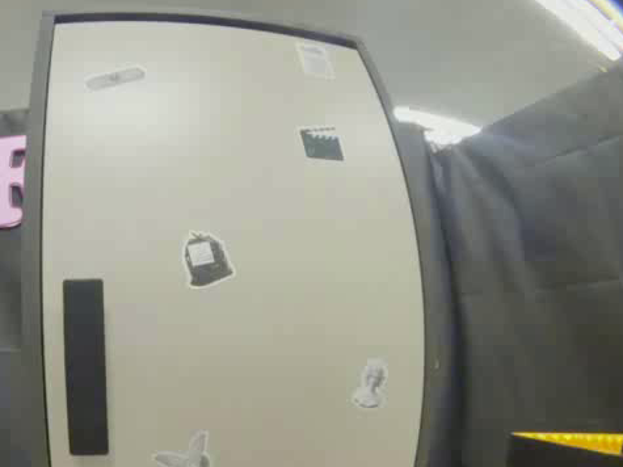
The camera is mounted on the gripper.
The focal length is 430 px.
- Which has the larger depth value, the dark vertical handle at (85, 367) or the tall pale cabinet door at (234, 340)?
- the tall pale cabinet door
- How far are the tall pale cabinet door at (234, 340) and the dark vertical handle at (85, 367) from each other in m?
- around 0.123 metres
- Which one is more distant from the lens: the surface at (375, 110) or the surface at (467, 289)?
- the surface at (467, 289)
- Judge whether the surface at (50, 445) lies more than 0.13 metres away from the camera. Answer yes or no.
- yes
- From the camera's point of view, how much farther is the surface at (366, 411) than the surface at (88, 185) in m?
- around 0.066 metres
- Roughly how far is the surface at (88, 185) from the surface at (50, 445) in the actual scene in m?
- around 0.249 metres
- Depth estimate for the surface at (22, 55), please. In m, please.
- around 2.060 metres
- Give the 3D distance separating the surface at (1, 41) and the surface at (375, 110). In m, please.
- around 2.593 metres
